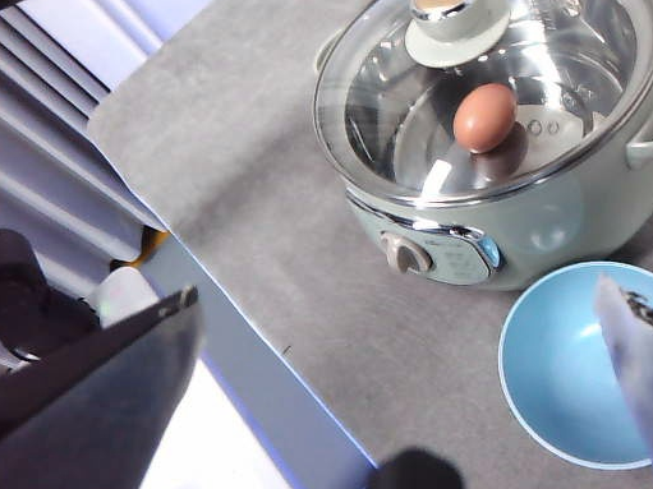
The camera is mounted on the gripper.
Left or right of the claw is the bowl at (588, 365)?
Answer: Right.
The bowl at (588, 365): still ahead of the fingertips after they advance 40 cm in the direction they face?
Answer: Nope.
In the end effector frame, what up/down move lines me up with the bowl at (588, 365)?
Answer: Down: 17.1 cm.
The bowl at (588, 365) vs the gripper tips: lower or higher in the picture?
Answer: Lower.
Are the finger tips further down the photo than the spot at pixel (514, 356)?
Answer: Nope.
